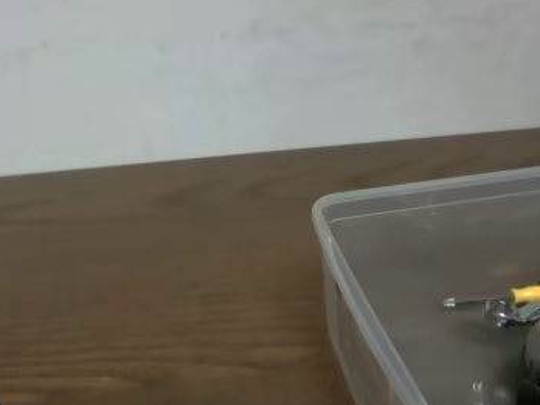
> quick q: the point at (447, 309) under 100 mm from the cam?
no
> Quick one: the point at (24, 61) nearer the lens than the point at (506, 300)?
no
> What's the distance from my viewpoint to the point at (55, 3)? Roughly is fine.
approx. 514 mm
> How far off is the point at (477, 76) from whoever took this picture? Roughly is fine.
approx. 602 mm
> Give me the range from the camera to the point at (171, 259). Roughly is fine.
approx. 431 mm
